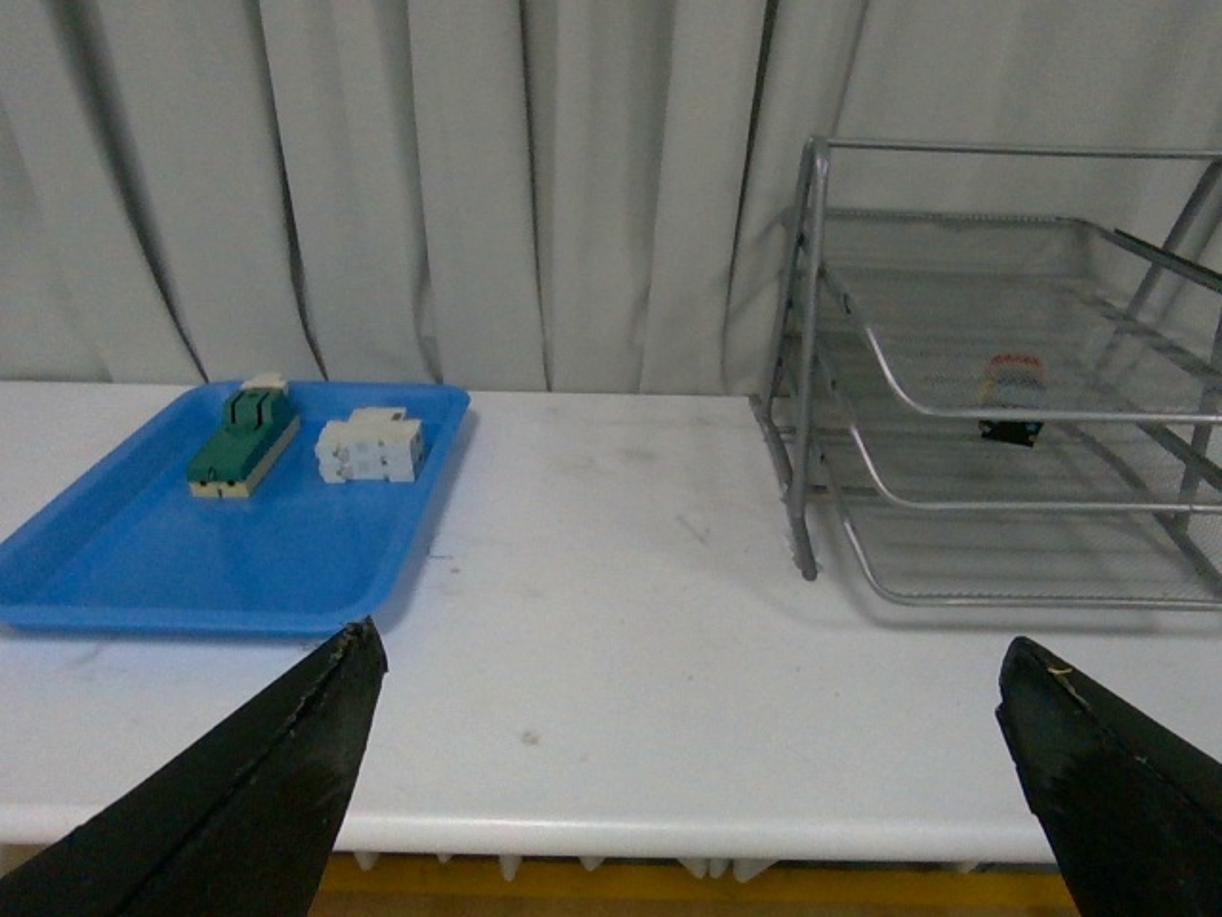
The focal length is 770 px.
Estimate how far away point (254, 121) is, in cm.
60.9
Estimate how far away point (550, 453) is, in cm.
66.1
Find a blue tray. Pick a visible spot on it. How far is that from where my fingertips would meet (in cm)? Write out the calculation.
Where the fingertips would meet: at (677, 630), depth ≈ 10.2 cm
Blue tray: at (212, 526), depth ≈ 56.1 cm
Forward = object depth − fingertip depth = 56.1 − 10.2 = 45.9 cm
Right of the fingertips ≈ -30.3 cm
Down from the fingertips ≈ 2.0 cm
Distance = √(forward² + right² + down²) = √(45.9² + (-30.3)² + 2.0²) = 55.0 cm
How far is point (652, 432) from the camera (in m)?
0.696
